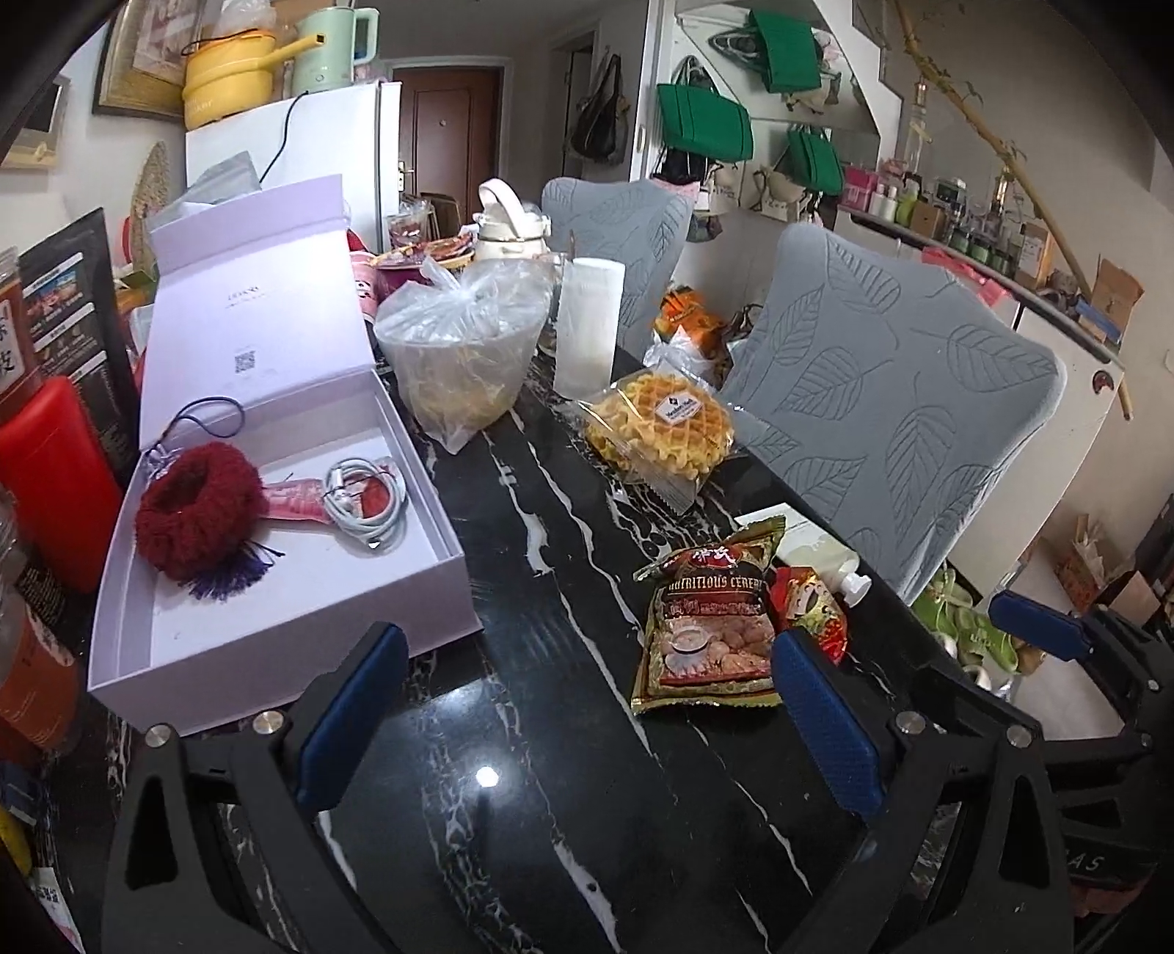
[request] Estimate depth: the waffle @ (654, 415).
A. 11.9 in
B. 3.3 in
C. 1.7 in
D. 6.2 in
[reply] A
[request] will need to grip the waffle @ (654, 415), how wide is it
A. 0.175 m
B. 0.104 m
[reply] B
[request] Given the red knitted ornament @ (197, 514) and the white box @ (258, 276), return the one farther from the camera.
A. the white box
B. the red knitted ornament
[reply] A
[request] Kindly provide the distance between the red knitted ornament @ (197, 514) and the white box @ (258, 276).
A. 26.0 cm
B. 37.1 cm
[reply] A
